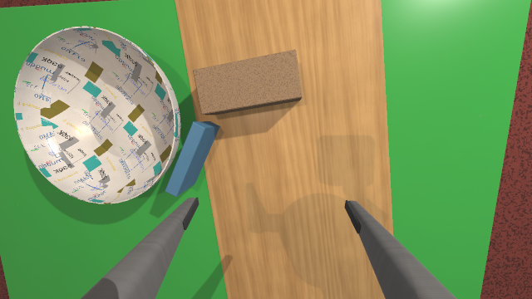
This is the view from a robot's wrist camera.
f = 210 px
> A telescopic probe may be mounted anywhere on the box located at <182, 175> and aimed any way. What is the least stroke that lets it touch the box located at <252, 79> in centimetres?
0.8 cm
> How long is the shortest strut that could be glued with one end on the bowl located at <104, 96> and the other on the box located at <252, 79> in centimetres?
2.1 cm
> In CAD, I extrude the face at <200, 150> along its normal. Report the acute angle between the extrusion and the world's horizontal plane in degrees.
0°
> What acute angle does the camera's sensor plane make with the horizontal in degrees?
10°
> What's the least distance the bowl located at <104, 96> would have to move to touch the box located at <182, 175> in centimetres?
0.6 cm
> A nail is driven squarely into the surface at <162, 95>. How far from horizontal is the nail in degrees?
60°
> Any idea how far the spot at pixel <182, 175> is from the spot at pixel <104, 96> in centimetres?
13.9 cm
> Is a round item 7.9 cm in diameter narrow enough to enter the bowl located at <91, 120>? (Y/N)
Y
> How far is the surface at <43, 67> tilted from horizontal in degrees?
67°
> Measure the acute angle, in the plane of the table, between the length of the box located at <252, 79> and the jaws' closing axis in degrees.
10°
